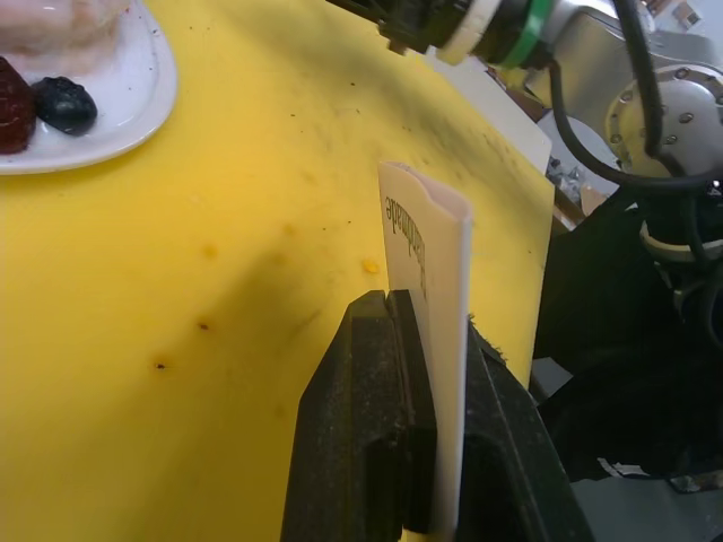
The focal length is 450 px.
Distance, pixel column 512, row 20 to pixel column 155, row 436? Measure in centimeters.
Estimated: 22.2 centimeters.
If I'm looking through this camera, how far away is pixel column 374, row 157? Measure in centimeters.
It's about 21.7 centimeters away.
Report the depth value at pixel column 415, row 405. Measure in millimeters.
That's 62 millimeters.
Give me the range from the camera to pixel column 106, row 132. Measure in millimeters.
Pixel column 106, row 132 sits about 116 millimeters away.
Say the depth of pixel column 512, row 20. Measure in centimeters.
Around 20.7 centimeters.
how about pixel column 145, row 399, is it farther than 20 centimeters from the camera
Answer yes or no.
No.
